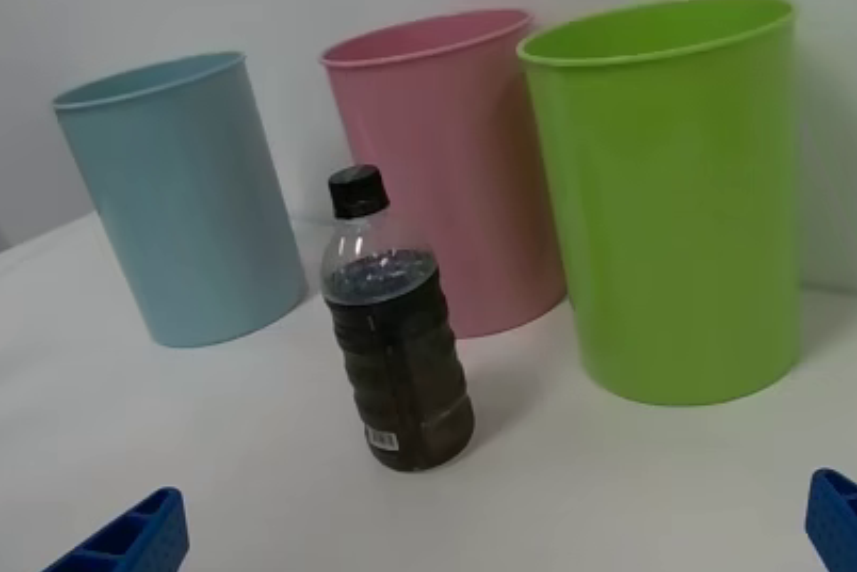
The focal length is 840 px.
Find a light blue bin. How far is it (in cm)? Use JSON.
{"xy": [184, 195], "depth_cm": 66.9}
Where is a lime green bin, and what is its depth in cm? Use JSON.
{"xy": [681, 195], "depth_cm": 45.9}
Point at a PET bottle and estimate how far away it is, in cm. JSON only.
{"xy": [395, 331], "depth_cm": 46.7}
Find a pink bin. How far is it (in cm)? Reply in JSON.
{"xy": [453, 167], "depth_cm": 59.0}
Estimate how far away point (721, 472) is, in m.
0.46
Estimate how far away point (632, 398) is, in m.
0.53
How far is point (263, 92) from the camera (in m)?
0.91
